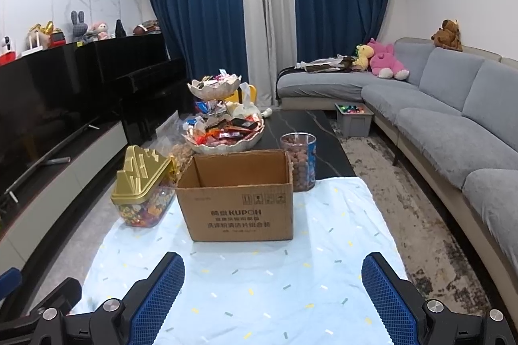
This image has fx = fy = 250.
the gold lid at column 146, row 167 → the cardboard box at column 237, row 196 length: 306 millimeters.
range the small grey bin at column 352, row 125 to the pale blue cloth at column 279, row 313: 1732 millimeters.
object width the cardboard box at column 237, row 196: 227 millimeters.
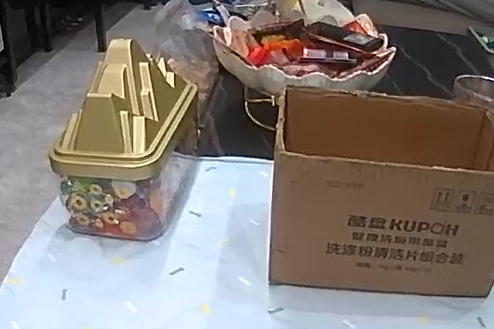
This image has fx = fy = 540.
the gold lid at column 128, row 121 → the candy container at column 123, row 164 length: 44 millimeters.
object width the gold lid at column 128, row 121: 104 millimeters.
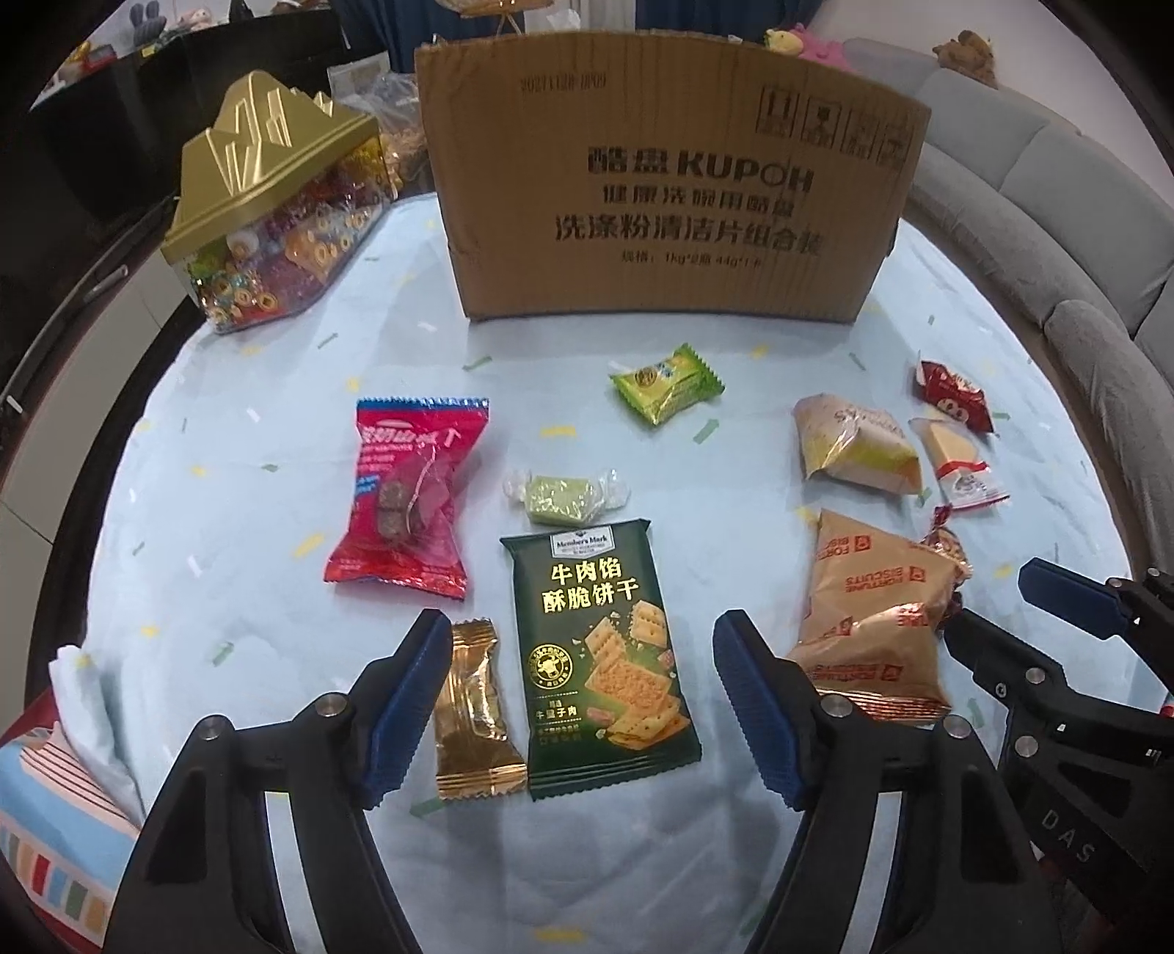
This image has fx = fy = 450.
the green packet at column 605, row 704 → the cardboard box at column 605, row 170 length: 201 millimeters.
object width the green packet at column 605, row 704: 46 millimeters.
